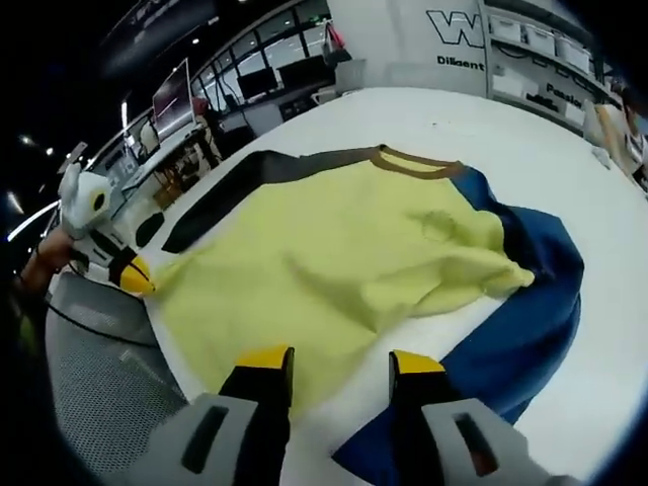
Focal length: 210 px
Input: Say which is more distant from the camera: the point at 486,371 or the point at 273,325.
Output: The point at 273,325
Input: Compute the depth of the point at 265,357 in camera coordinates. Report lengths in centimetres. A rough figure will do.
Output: ~9cm
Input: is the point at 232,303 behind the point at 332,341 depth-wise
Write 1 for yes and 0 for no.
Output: 1
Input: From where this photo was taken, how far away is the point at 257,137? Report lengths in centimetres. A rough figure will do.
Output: ~205cm
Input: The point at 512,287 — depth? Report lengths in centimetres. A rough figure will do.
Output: ~12cm
